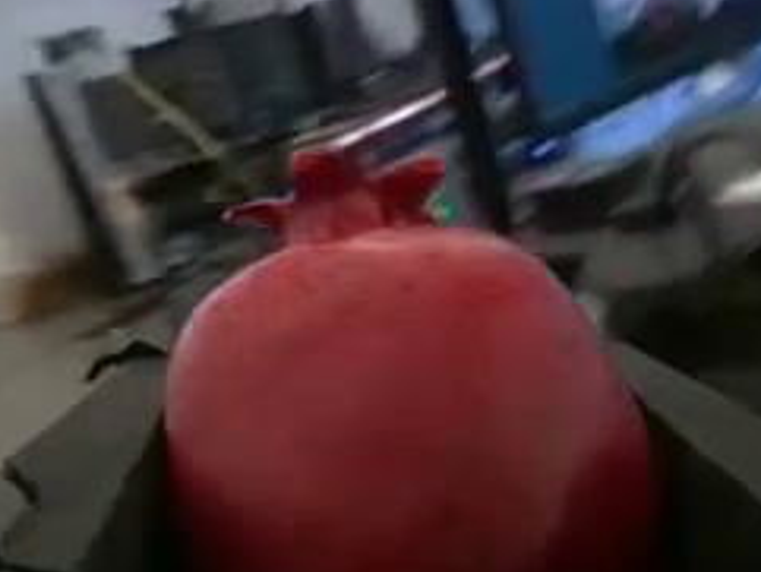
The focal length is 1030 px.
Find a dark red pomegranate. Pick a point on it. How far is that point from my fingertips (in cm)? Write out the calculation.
Where the fingertips would meet: pixel (396, 378), depth ~ 11.0 cm
Dark red pomegranate: pixel (408, 453), depth ~ 7.9 cm
Ahead = object depth - fingertip depth = 7.9 - 11.0 = -3.1 cm
Right of the fingertips ~ -0.2 cm
Down from the fingertips ~ 0.1 cm
Straight-line distance = sqrt(ahead**2 + right**2 + down**2) = sqrt((-3.1)**2 + (-0.2)**2 + 0.1**2) = 3.1 cm
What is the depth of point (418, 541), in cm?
7.8
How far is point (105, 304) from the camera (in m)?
5.778
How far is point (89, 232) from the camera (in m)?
5.820
